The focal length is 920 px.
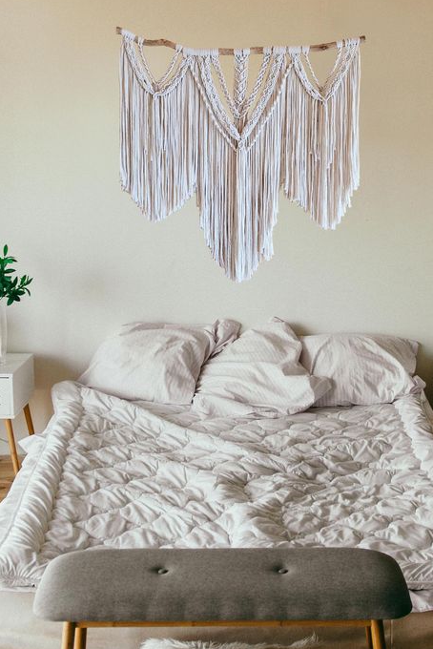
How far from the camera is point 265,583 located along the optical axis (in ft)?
6.45

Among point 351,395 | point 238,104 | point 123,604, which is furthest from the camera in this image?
point 351,395

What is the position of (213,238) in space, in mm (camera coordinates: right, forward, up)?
(-11, 3076, 290)

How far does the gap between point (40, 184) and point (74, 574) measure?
2260mm

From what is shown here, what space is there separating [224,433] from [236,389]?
336 millimetres

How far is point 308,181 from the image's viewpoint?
9.94ft

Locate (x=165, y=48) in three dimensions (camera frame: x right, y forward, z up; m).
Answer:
(-0.21, 3.77, 1.14)

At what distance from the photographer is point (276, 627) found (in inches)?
89.1

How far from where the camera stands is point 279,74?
2.96 meters

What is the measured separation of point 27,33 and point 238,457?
1.99 meters

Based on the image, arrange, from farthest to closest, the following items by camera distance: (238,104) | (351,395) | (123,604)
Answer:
(351,395) > (238,104) > (123,604)

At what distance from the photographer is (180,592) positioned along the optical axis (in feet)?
6.38

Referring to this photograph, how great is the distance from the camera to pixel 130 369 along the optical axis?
3.73 metres

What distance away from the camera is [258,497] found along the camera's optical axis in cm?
278

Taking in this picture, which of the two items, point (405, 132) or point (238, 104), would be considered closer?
point (238, 104)

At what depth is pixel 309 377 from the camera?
364 cm

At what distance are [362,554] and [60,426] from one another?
159 cm

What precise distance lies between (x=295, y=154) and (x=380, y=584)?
5.04 feet

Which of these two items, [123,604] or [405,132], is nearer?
[123,604]

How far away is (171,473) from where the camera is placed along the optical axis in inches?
118

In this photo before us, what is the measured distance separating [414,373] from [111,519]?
5.71 feet

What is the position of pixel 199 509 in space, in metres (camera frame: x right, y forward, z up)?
(-0.05, 2.71, -0.54)
